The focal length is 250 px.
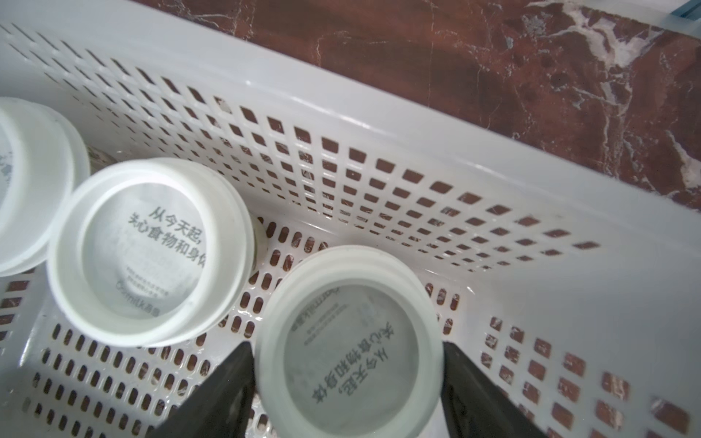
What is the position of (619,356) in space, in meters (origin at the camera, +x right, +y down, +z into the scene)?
(0.105, 0.050, 0.094)

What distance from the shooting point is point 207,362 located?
16.5 centimetres

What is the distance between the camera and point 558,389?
0.11 meters

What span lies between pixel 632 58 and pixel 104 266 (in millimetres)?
345

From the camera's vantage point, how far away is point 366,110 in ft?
0.24

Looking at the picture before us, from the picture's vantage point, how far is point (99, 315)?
3.55 inches

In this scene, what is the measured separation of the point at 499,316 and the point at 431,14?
20.6 centimetres

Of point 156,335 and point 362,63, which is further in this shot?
point 362,63

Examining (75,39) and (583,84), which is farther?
(583,84)

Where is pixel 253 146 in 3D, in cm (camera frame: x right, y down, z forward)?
(-4.1, -2.9, 11.1)

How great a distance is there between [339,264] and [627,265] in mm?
100

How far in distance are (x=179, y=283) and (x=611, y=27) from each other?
322mm

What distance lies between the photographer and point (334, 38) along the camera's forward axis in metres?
0.19

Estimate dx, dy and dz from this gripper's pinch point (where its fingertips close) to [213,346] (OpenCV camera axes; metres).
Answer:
(-0.089, 0.032, 0.069)

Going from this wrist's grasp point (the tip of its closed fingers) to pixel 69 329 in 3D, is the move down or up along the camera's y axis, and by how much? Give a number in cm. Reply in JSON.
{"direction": "down", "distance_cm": 2.3}

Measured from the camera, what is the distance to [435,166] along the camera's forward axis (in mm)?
79

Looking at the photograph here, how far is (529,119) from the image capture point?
0.18 m

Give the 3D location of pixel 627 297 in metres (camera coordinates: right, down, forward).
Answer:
(0.105, 0.028, 0.091)

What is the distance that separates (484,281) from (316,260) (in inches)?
4.69

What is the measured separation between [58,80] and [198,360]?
6.44 inches

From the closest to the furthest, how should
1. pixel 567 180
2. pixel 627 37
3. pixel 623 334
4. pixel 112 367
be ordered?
pixel 567 180, pixel 623 334, pixel 112 367, pixel 627 37

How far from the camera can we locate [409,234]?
136 millimetres

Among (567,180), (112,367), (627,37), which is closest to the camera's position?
(567,180)

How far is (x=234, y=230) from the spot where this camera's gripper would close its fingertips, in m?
0.06

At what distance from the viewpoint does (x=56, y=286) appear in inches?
3.46

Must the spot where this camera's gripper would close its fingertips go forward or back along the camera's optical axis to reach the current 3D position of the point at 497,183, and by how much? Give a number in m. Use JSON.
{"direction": "back", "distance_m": 0.020}
